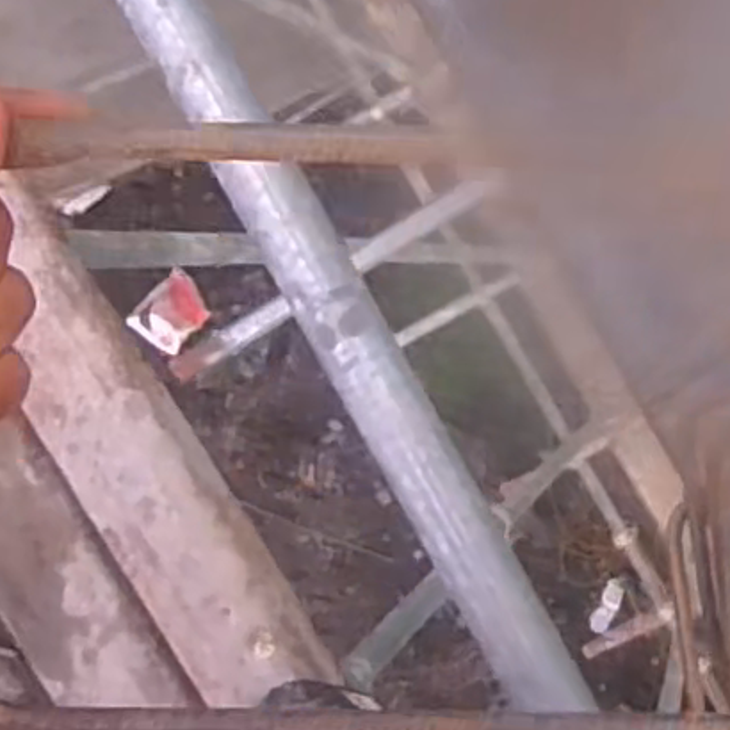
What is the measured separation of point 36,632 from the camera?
0.711 m

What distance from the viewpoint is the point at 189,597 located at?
2.256 feet

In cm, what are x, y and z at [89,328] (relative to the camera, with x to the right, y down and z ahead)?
(-17.0, -2.0, 69.7)

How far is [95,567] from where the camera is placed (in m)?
0.701

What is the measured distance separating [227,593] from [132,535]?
0.238 ft

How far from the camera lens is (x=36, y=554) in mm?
705

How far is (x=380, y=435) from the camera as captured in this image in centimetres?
64.7

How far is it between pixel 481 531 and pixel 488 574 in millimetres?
27

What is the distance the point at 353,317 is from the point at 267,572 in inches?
6.89

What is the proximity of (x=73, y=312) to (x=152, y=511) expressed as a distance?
0.437 feet

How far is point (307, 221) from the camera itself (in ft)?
2.130

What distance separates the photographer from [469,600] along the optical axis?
2.087 ft

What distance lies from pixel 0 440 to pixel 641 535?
413 mm

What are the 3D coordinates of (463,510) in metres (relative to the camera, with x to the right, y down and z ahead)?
(0.061, 0.089, 0.648)

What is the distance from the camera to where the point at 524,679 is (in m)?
0.639

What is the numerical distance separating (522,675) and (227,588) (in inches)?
7.71

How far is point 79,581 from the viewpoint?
0.699m

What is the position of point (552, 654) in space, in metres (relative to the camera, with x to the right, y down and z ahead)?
(0.115, 0.178, 0.636)
